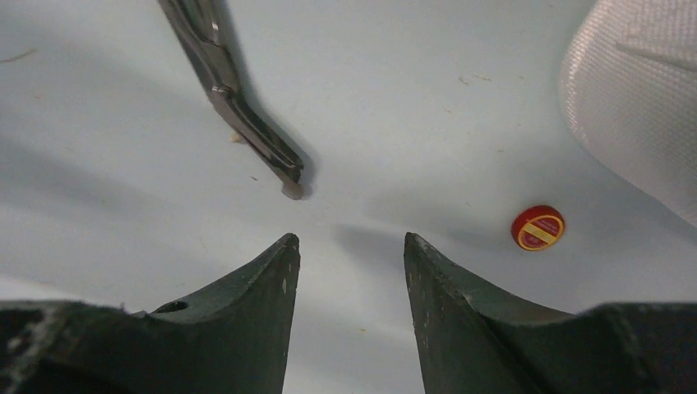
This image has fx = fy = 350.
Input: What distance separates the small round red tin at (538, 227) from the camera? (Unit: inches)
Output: 7.2 in
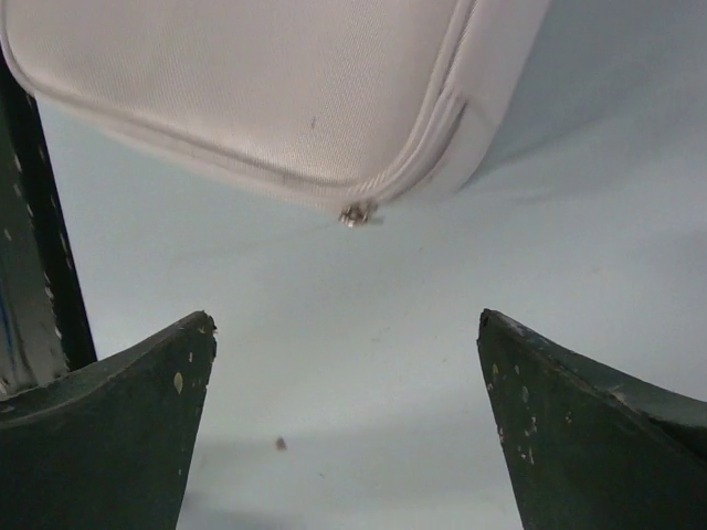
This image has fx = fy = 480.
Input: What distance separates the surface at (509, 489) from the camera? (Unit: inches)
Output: 10.1 in
